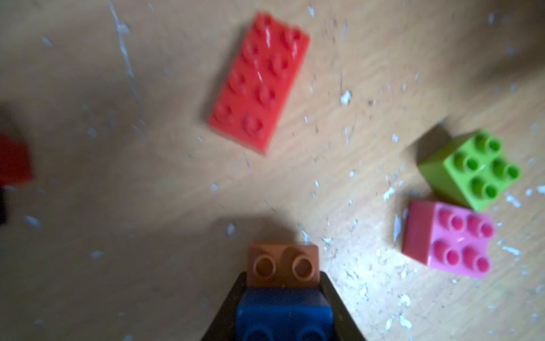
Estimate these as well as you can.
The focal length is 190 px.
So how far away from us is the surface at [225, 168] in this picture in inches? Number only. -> 4.5
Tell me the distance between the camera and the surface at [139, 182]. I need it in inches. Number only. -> 4.3
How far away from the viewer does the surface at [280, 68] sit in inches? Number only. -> 3.9
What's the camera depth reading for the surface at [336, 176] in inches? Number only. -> 4.6
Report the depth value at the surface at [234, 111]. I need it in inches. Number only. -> 3.7
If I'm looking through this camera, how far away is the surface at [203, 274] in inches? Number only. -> 4.3
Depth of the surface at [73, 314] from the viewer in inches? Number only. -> 4.1
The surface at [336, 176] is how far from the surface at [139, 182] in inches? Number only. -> 4.6
